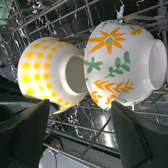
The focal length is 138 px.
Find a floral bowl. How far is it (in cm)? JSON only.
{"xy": [121, 59], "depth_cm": 13.1}
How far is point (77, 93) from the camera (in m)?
0.170
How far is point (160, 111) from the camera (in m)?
0.279
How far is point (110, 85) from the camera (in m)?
0.140
